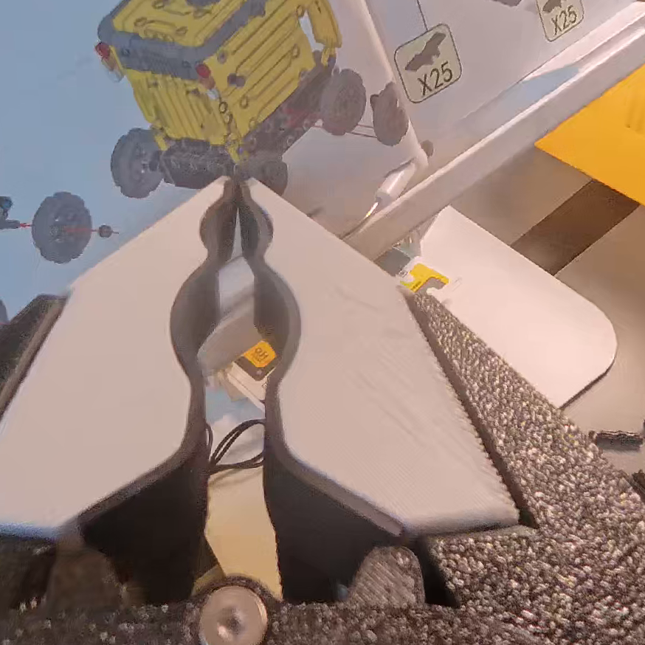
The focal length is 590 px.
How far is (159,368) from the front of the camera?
82mm

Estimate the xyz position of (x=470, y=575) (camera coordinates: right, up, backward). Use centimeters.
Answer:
(1.4, -2.5, -6.6)

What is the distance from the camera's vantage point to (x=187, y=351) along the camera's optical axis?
0.281 feet

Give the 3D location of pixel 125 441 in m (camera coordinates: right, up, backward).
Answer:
(-0.025, -0.014, -0.072)

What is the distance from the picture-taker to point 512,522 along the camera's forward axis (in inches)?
2.80

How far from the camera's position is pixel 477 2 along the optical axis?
17.0cm

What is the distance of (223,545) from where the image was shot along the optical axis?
281 mm

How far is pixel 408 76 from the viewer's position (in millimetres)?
162

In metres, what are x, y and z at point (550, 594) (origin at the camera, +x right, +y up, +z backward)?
(0.021, -0.026, -0.066)

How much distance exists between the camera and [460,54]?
17.1 centimetres

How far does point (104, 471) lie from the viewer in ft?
0.227

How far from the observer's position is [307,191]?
14.7 centimetres
